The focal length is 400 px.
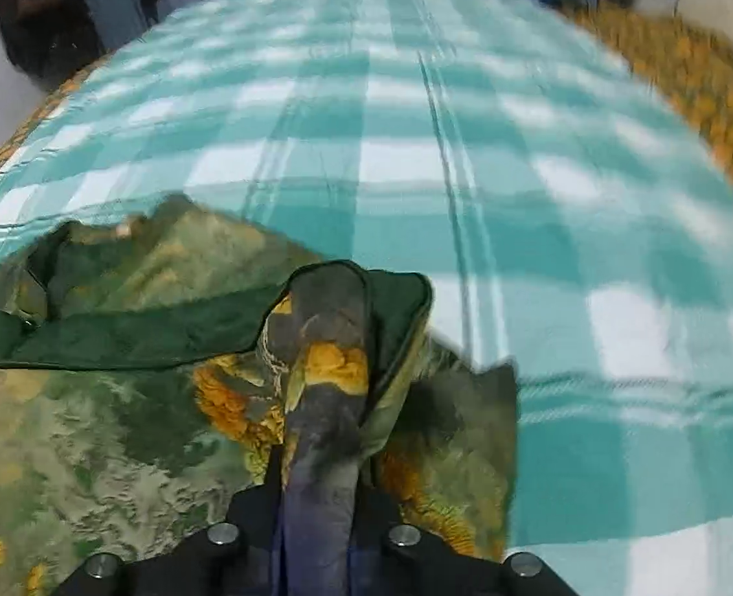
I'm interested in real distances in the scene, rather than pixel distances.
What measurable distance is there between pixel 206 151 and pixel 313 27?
1.639ft

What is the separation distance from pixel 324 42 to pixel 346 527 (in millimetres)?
709

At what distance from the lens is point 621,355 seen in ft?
0.70

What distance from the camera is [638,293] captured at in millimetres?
244

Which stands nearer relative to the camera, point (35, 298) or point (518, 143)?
point (35, 298)

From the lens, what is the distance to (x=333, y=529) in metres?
0.07

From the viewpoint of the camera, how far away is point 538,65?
0.54 metres

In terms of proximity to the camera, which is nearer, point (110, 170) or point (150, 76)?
point (110, 170)

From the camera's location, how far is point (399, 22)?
26.66 inches

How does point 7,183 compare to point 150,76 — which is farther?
point 150,76

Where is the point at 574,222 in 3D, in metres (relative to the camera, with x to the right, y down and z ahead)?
(0.169, -0.065, 0.288)

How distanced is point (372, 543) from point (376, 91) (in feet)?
1.55

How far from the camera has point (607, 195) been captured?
1.033ft

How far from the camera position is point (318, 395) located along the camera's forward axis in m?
0.10

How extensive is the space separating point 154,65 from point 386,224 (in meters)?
0.72

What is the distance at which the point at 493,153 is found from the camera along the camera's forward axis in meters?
0.35

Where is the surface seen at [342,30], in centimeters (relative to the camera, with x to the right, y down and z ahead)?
(-2.4, -51.2, 63.7)
